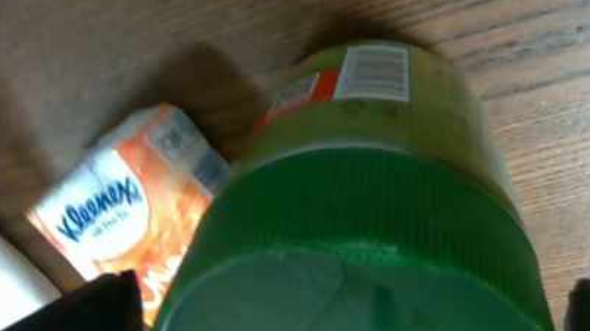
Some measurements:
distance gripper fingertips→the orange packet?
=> Estimated at 8.2 centimetres.
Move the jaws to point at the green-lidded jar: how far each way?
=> Adjust 0.2 centimetres right and 2.4 centimetres up.
